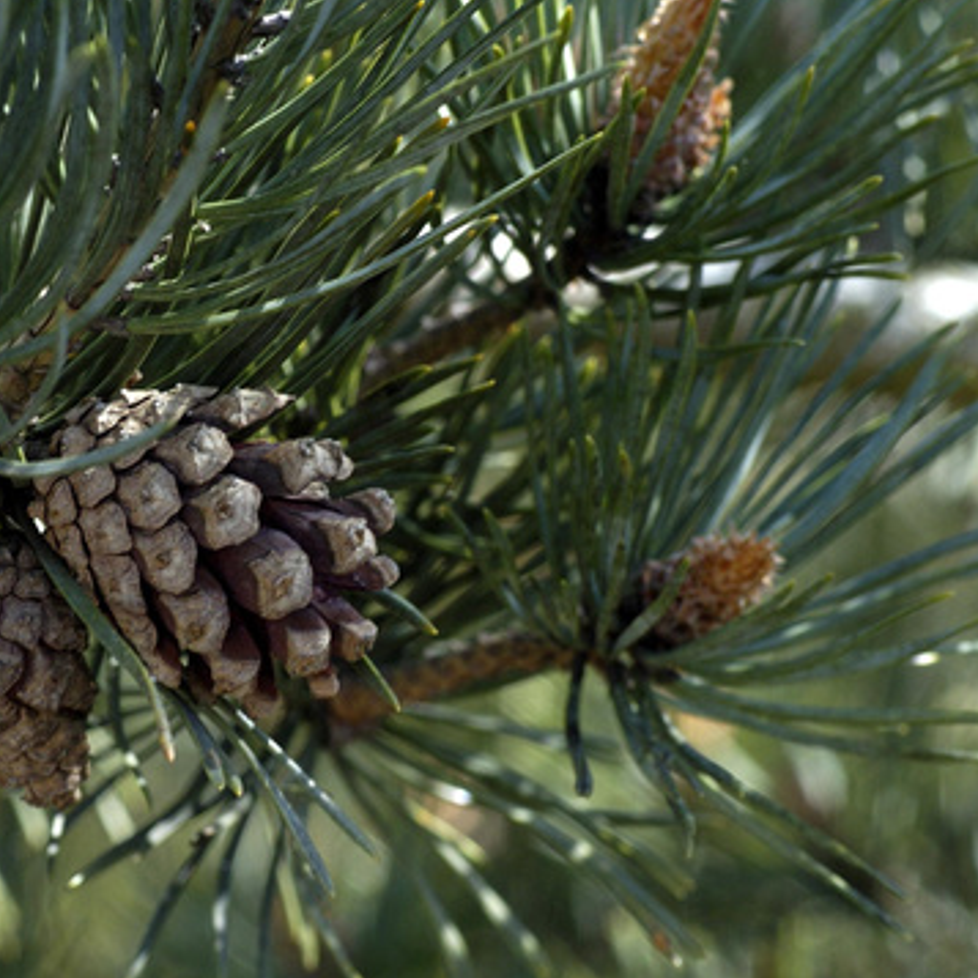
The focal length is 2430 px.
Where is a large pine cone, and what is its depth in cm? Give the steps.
Pixel: (220, 541)
Edges: (64, 428), (368, 650)
Size in the image = √((368 − 64)² + (650 − 428)²) = 376 px
Physical size ≈ 4.7 cm
Distance = focal length × physical size / size in the image = 2430 × 4.7 / 376 = 30.4 cm
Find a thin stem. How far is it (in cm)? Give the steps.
Pixel: (450, 675)
Edges: (330, 710), (576, 650)
Size in the image = √((576 − 330)² + (710 − 650)²) = 253 px
Physical size ≈ 3.8 cm
Distance = focal length × physical size / size in the image = 2430 × 3.8 / 253 = 36.5 cm
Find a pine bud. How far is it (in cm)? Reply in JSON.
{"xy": [661, 83], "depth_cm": 35.1}
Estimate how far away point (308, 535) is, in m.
0.304
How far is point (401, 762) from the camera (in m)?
0.400
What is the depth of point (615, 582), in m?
0.349
